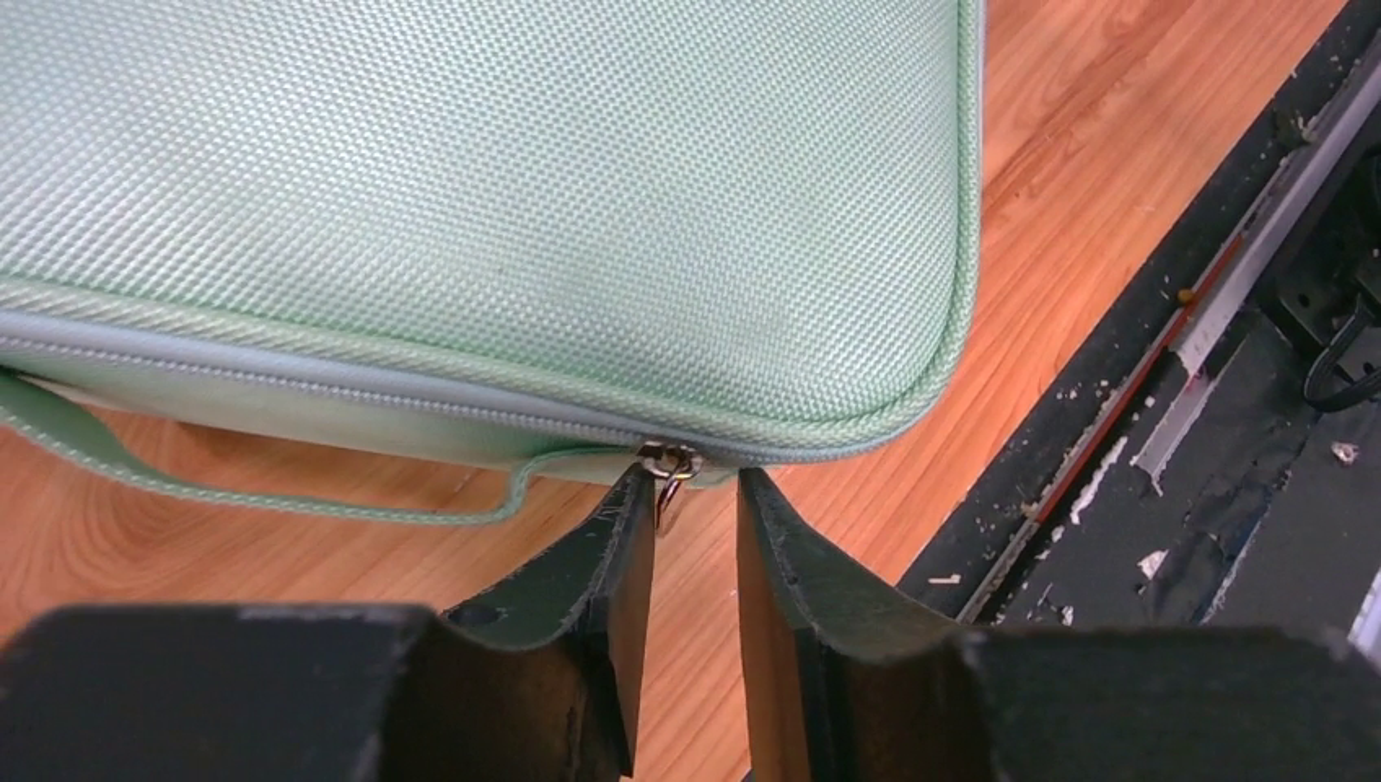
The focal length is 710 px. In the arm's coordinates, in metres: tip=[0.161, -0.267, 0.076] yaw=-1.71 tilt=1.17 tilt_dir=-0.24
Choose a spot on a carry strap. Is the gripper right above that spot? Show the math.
Carry strap: pixel (49, 419)
Where the gripper would land: (696, 480)
Error right in the image ~ -0.123 m
Error up in the image ~ 0.007 m
Image right, in the arm's axes = (cos(yaw), sin(yaw)) = (cos(-1.71), sin(-1.71)) = (-0.139, -0.990)
Image up, in the arm's axes = (-sin(yaw), cos(yaw)) = (0.990, -0.139)
Move = error right * image right + error up * image up = -0.123 * (-0.139, -0.990) + 0.007 * (0.990, -0.139) = (0.024, 0.121) m
Goal = tip + move = (0.161, -0.267) + (0.024, 0.121) = (0.185, -0.146) m
Distance to move = sqrt(0.024**2 + 0.121**2) = 0.123 m
Lined up (within 0.02 m)? 0.123 >= 0.02, so no
